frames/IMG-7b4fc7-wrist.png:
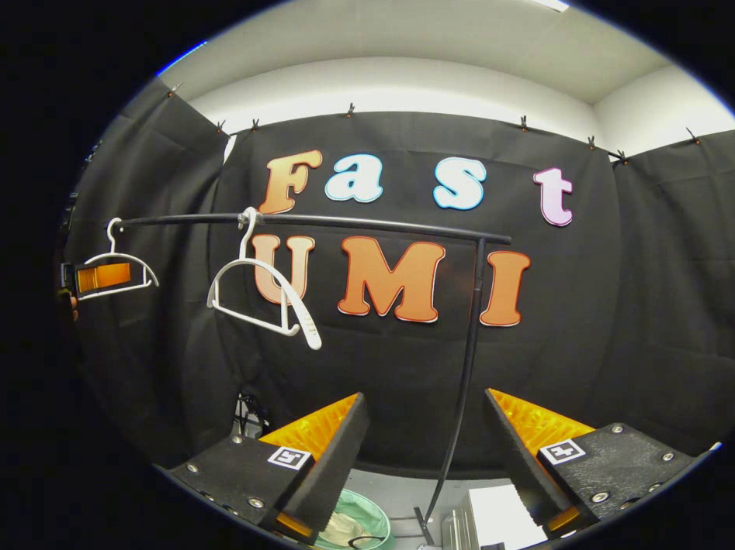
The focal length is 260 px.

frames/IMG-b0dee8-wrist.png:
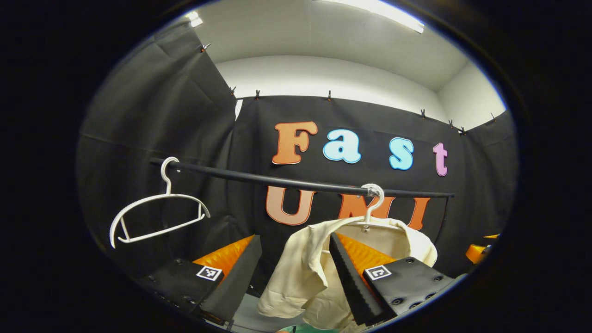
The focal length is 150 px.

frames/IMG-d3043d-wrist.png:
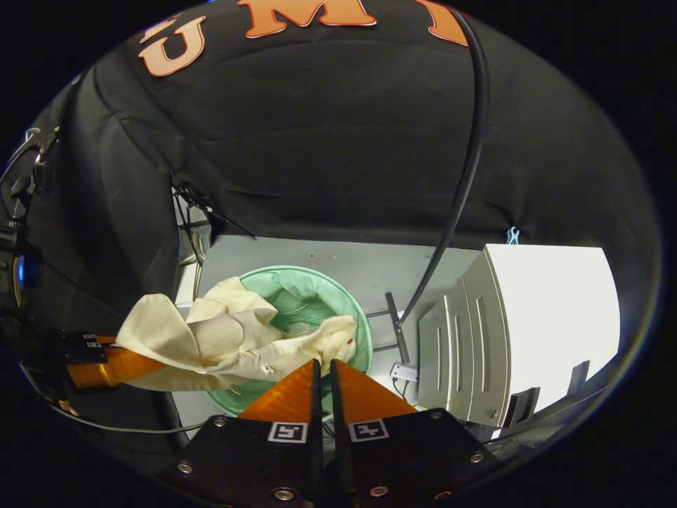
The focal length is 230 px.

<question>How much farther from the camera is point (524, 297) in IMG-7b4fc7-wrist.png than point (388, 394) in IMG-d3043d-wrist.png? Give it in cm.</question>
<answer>71.3</answer>
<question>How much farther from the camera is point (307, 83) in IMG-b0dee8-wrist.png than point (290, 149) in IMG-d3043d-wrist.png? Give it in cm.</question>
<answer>44.0</answer>
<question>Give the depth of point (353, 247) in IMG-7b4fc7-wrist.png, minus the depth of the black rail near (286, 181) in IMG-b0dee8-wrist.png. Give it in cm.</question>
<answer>63.7</answer>
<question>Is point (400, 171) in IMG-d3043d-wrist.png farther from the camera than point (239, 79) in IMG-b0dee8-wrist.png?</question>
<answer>no</answer>
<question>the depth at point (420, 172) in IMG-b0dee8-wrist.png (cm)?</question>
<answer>69.1</answer>
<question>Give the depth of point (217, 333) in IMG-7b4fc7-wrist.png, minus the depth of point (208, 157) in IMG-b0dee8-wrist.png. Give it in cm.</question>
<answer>23.4</answer>
